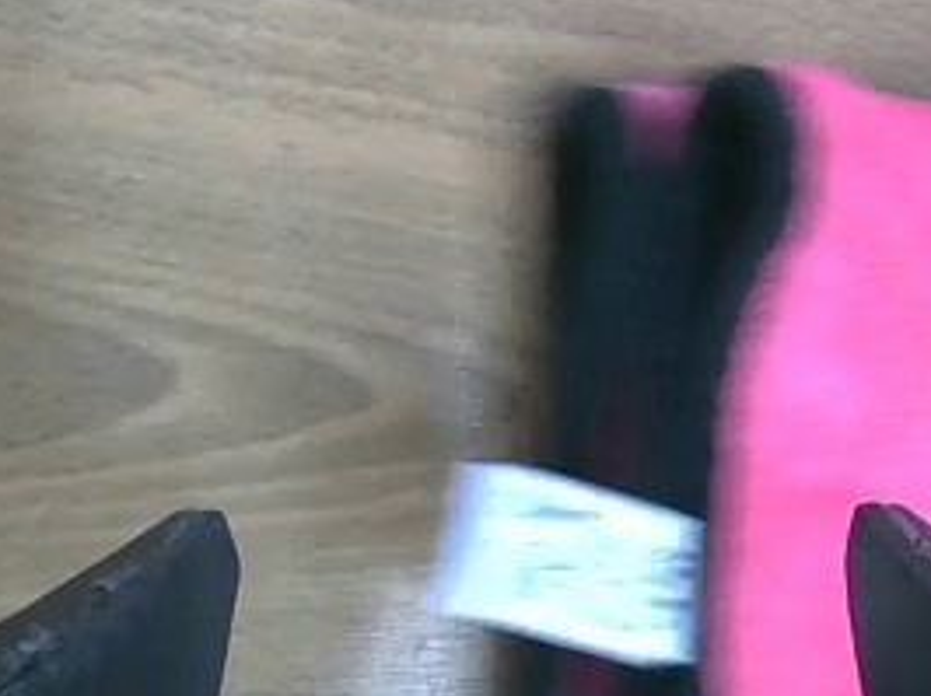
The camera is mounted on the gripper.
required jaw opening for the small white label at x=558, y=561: 1.0 inches
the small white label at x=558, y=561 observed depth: 8.2 inches
